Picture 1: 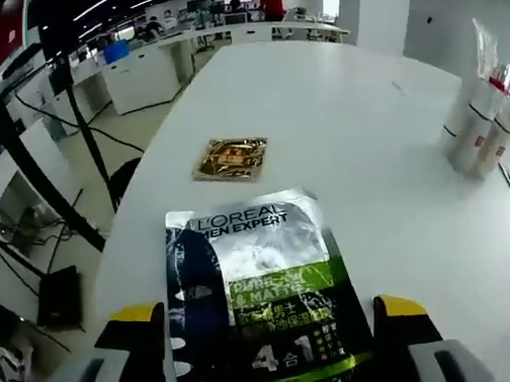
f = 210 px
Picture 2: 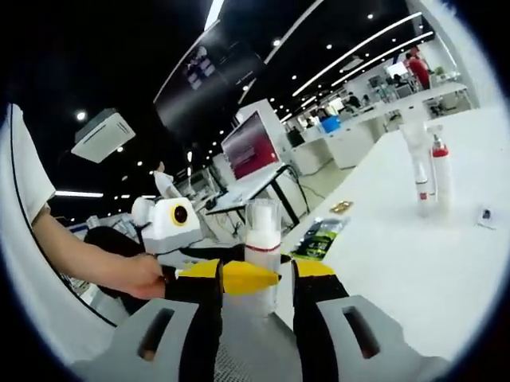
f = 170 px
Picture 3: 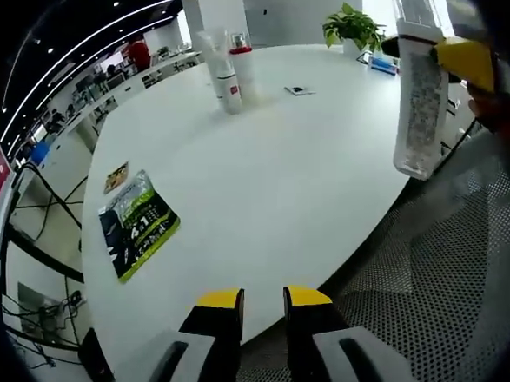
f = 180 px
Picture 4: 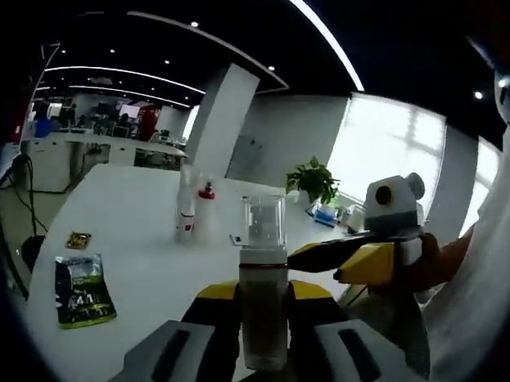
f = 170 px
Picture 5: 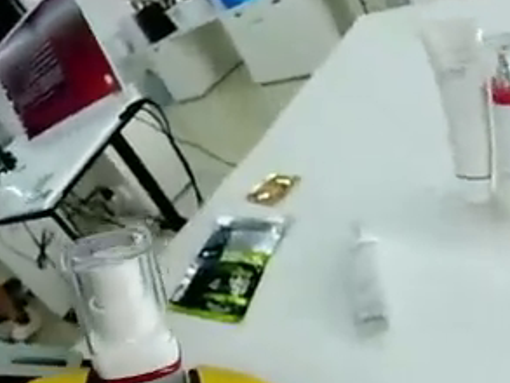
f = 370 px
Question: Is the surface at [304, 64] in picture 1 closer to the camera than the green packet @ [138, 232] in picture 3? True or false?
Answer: False

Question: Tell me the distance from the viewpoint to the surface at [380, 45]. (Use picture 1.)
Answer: 179.2 centimetres

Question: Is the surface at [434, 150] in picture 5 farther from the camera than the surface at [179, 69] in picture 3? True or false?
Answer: False

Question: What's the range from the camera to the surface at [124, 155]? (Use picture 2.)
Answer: 304.0 centimetres

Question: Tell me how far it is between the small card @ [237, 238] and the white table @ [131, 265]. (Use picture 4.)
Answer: 30.7 centimetres

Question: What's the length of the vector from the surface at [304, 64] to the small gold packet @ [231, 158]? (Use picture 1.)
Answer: 38.1 centimetres

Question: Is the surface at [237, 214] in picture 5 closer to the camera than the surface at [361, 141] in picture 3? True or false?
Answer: False

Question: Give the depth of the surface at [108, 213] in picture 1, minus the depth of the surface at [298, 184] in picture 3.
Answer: 98.5 centimetres

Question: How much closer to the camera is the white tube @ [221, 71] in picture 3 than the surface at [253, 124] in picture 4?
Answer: 339.2 centimetres

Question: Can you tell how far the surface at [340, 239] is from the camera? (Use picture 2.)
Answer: 34.7 centimetres

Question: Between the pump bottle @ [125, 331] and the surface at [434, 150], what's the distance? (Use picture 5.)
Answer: 44.3 centimetres

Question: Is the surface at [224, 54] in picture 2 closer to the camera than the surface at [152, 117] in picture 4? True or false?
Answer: True

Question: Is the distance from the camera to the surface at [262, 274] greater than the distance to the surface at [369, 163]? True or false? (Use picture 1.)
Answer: False

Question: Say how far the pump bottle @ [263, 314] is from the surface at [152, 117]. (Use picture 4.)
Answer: 456.6 centimetres

